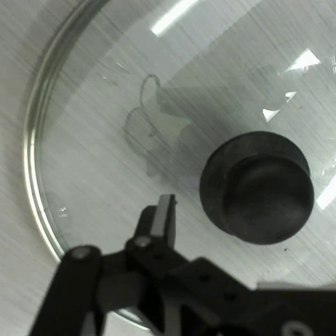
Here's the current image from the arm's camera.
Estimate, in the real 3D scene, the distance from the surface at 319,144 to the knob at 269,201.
around 8.0 cm

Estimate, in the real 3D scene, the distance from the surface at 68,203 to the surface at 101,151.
around 4.0 cm

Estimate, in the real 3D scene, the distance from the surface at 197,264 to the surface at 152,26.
around 14.5 cm

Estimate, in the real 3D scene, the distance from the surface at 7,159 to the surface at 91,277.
around 13.9 cm

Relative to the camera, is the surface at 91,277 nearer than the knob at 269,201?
yes

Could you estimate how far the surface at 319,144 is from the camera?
around 21.4 cm

